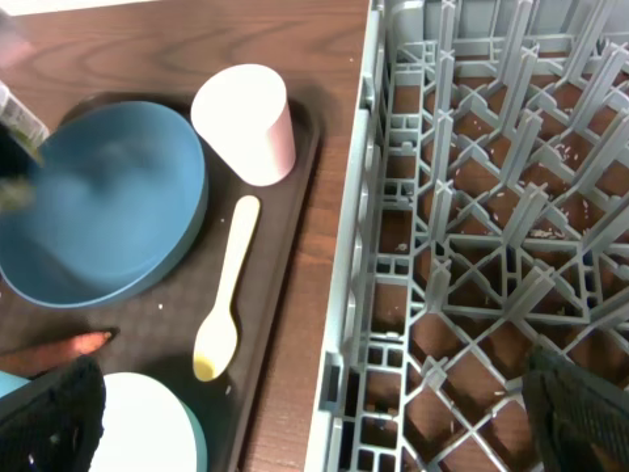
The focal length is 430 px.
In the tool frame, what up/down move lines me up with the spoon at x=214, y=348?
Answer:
14.6 centimetres down
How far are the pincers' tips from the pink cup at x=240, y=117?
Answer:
27.3 centimetres
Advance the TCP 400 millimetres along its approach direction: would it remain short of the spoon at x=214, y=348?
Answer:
No
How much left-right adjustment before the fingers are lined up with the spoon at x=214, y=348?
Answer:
7.2 centimetres to the left
